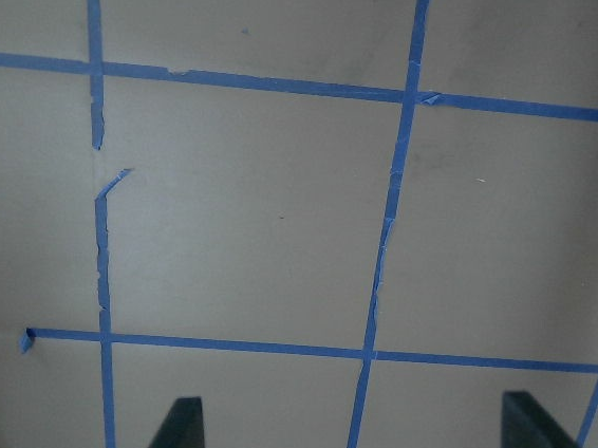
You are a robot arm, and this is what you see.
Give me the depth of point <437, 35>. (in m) 0.371 metres.
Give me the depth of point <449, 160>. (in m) 0.402 metres.
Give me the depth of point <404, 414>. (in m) 0.485 metres.
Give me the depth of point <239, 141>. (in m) 0.396 metres.
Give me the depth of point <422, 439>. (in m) 0.496 metres.
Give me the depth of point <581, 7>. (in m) 0.364 metres.
